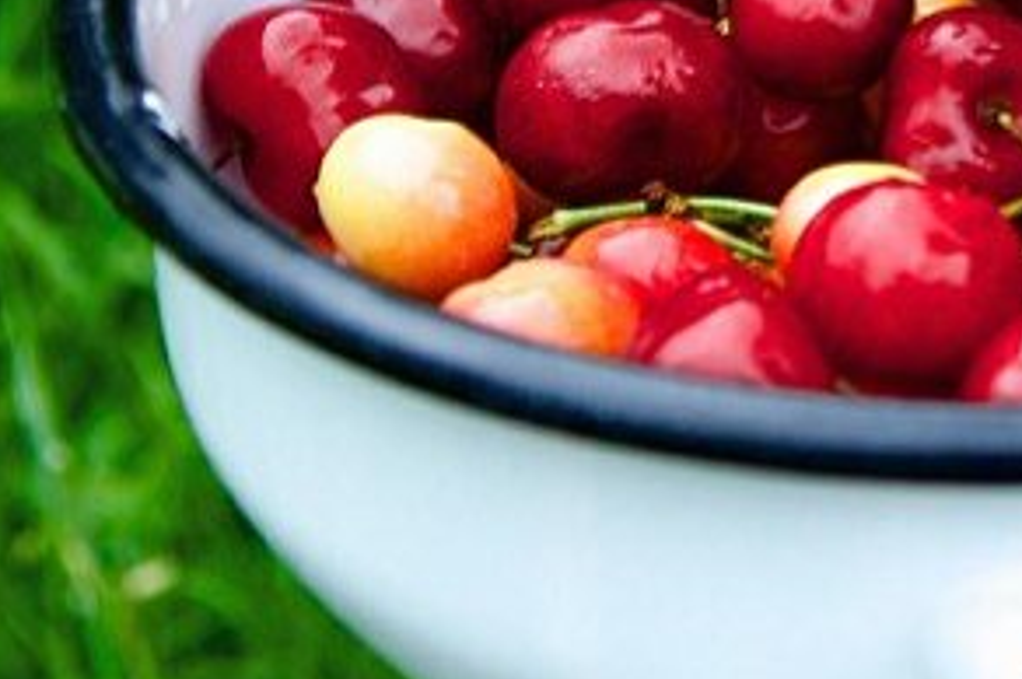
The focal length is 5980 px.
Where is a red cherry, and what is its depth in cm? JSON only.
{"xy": [621, 99], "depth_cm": 63.2}
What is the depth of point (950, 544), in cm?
53.1
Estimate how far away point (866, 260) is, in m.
0.586
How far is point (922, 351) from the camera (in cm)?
58.6
